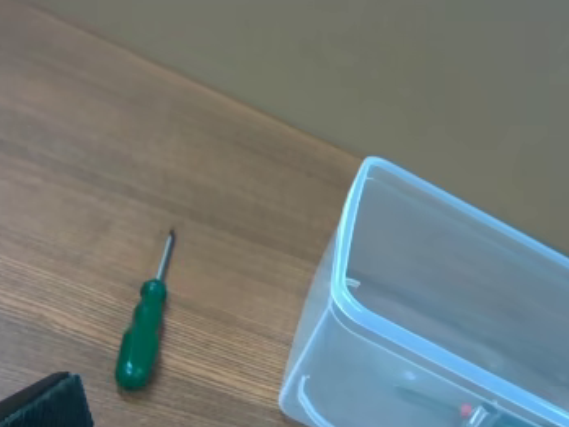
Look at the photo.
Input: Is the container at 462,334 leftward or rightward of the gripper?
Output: right
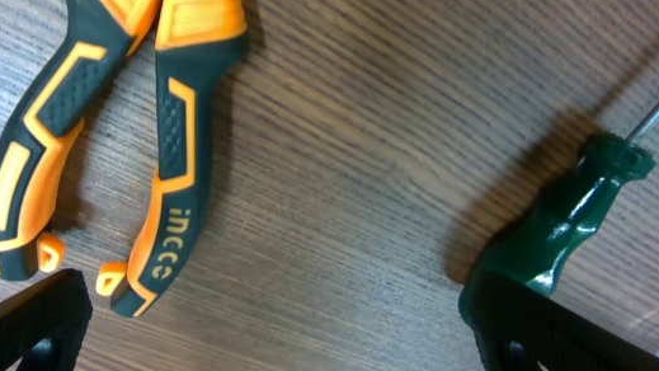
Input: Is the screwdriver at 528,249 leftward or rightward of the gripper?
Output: right
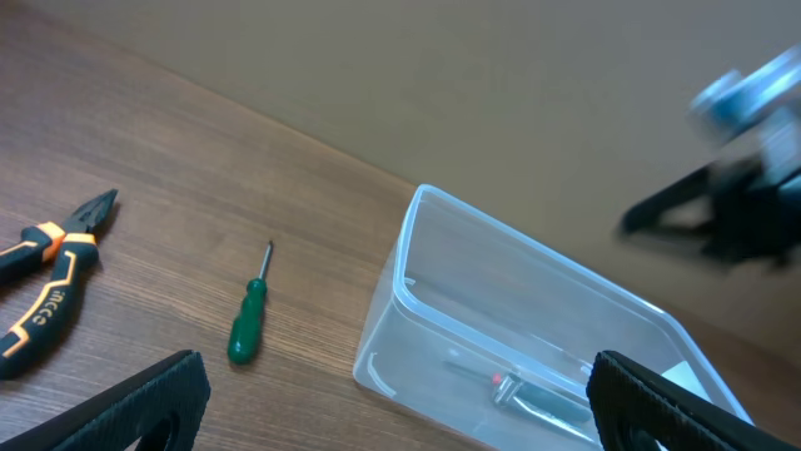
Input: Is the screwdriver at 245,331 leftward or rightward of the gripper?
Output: left
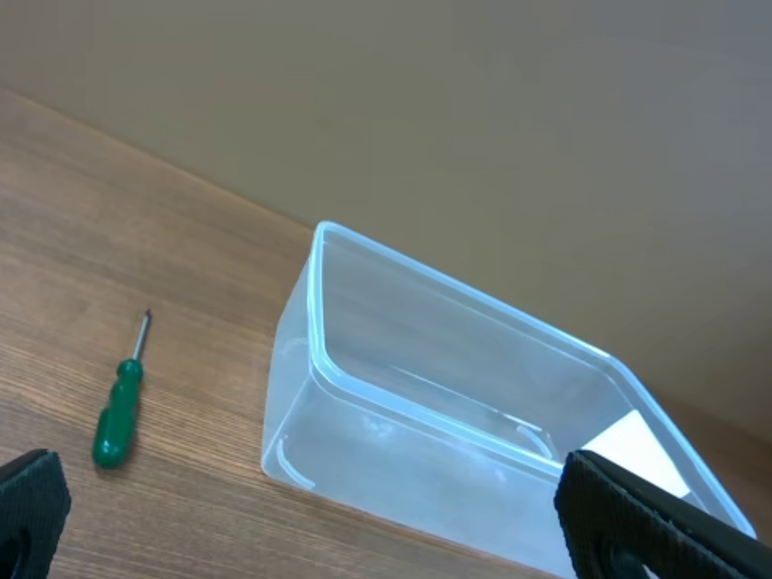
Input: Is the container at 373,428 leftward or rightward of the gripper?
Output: right
